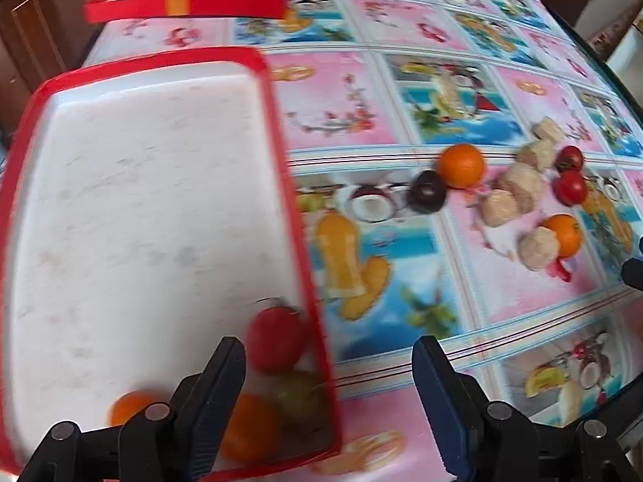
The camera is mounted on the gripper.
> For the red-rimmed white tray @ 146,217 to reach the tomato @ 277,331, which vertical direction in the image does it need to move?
Down
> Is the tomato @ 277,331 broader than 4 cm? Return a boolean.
False
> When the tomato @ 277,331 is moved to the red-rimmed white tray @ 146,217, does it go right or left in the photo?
Left
